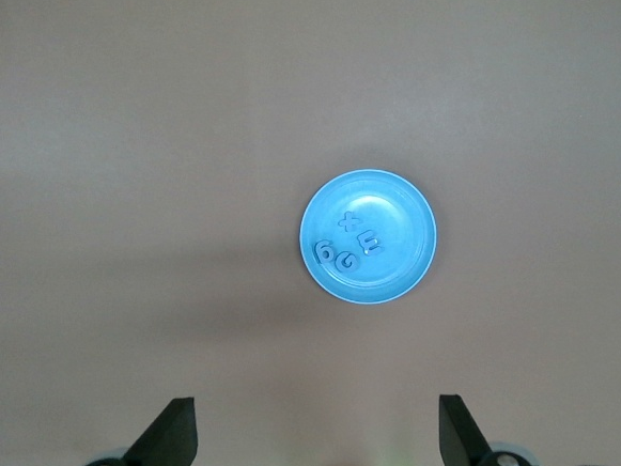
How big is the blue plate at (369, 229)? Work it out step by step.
Physical size ≈ 19.7 cm
Opposite edges: (300, 236), (436, 236)
Size in pixels = 436 − 300 = 136 px
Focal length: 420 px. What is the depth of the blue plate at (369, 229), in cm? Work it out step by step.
Distance = focal length × physical size ÷ size in pixels = 420 × 19.7 ÷ 136 = 60.8 cm
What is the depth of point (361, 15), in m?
0.560
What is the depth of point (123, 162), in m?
0.603
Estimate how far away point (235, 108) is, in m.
0.587
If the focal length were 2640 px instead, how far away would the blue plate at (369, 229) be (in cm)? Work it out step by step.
Distance = focal length × physical size ÷ size in pixels = 2640 × 19.7 ÷ 136 = 382.4 cm
